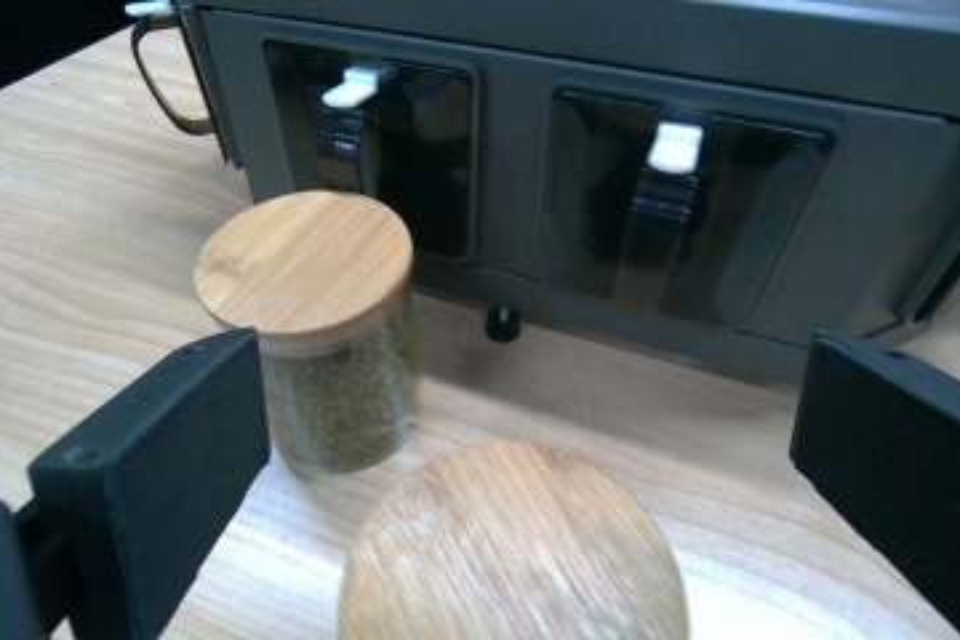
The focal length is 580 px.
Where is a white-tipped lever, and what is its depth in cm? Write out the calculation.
Position in the image: (676, 145)
Endpoints: (653, 144), (700, 153)
Apparent size = √((700 - 653)² + (153 - 144)²) = 48 px
True size ≈ 1.3 cm
Depth = focal length · true size / apparent size = 580 · 1.3 / 48 = 15.7 cm
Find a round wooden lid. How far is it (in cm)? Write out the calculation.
Position in the image: (513, 561)
Endpoints: (356, 540), (665, 540)
Apparent size = 665 - 356 = 309 px
True size ≈ 6.4 cm
Depth = focal length · true size / apparent size = 580 · 6.4 / 309 = 12.0 cm
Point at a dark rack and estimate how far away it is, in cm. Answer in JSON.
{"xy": [513, 148], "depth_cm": 20.2}
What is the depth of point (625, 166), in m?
0.185
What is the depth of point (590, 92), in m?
0.178
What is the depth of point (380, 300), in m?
0.168
